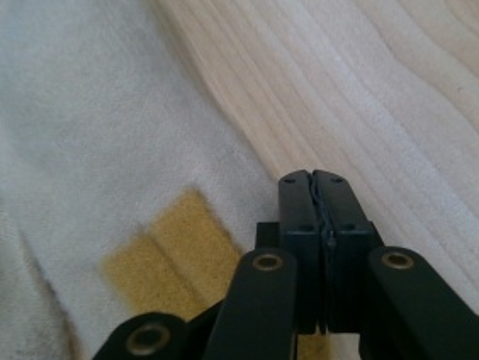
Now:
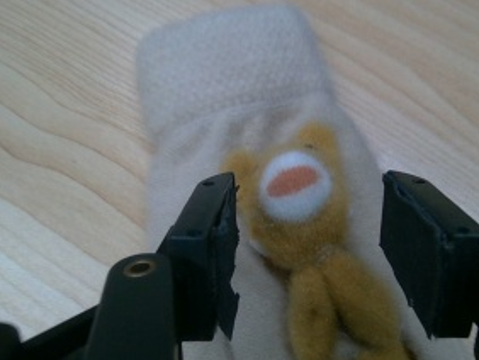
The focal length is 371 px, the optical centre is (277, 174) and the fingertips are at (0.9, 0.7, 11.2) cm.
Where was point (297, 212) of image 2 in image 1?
out of view
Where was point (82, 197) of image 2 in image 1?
[464, 133]
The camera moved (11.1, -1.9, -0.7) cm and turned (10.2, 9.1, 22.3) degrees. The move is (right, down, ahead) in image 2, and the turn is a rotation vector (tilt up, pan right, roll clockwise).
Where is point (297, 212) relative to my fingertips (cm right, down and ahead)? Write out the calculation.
In image 1: out of view, so can't triangulate
Depth by eye ≈ 11.9 cm
Right of the camera = (x - centre x) · depth / focal length = (297 - 277) · 11.9 / 371 = 0.6 cm
Down from the camera = (y - centre y) · depth / focal length = (212 - 174) · 11.9 / 371 = 1.2 cm
Offset = (right, down, depth) - fingertips = (0.6, 1.2, 11.9) - (0.9, 0.7, 11.2) = (-0.3, 0.5, 0.7) cm
Between the fingers? yes
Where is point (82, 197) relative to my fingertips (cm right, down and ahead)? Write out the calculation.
In image 1: (464, 133)
Lens distortion: small
With the camera's turn undone = (464, 133) rotated by (-10.2, -9.1, -22.3) degrees = (379, 146)
Parallax in x = 379 - 82 = 297 px
Pixels from centre = 379 - 277 = 102 px
Depth = (focal length · move right - pixels from centre · move ahead) / parallax = (371 · 11.1 - 102 · (-0.7)) / 297 = (4118.1 - (-71.4)) / 297 = 4189.5 / 297 = 14.1 cm
Right of the camera = (x - centre x) · depth / focal length = (82 - 277) · 14.1 / 371 = -7.4 cm
Down from the camera = (y - centre y) · depth / focal length = (197 - 174) · 14.1 / 371 = 0.9 cm
Offset = (right, down, depth) - fingertips = (-7.4, 0.9, 14.1) - (0.9, 0.7, 11.2) = (-8.3, 0.2, 2.9) cm
Between the fingers? no
